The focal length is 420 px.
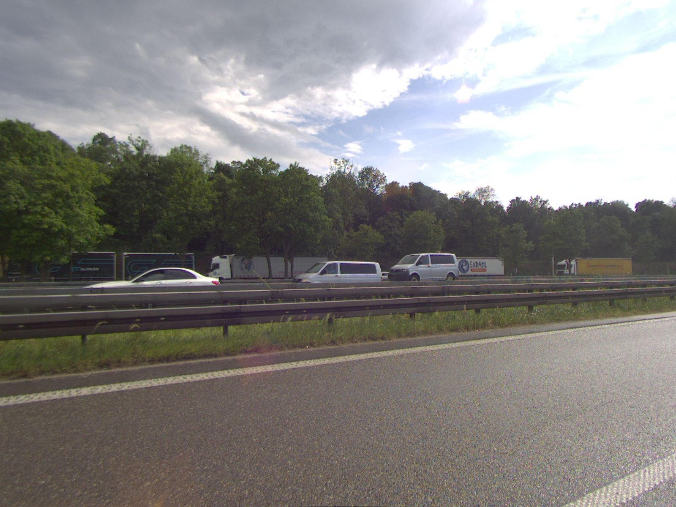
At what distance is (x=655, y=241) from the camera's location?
220 feet

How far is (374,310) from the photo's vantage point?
317 inches

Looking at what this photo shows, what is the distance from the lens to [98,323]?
578cm

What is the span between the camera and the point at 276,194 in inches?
1598

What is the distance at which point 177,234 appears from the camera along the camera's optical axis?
37.7 meters

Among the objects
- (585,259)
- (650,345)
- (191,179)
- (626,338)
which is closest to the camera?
(650,345)

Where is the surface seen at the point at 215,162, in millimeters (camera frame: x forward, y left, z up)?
(74646, 21764, 15609)

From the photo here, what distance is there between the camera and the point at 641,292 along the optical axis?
13153 mm

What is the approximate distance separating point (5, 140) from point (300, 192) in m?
22.2

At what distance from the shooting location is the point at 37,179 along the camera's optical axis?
28597mm

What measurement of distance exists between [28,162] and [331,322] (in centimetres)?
3079

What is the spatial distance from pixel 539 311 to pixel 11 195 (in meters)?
31.5

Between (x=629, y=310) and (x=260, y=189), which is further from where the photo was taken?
(x=260, y=189)

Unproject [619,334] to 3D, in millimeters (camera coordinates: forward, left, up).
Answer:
(8183, -5618, -1559)

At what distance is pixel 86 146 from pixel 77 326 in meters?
73.5

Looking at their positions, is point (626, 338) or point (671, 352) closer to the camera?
point (671, 352)

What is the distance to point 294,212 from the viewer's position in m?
39.3

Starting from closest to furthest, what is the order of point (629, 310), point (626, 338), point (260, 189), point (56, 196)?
point (626, 338) → point (629, 310) → point (56, 196) → point (260, 189)

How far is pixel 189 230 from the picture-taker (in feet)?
122

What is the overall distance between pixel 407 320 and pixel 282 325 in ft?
8.44

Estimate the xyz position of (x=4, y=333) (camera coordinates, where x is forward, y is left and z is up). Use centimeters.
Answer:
(532, 419, -97)

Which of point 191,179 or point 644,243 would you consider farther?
point 644,243

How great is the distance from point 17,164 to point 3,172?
42.7 inches
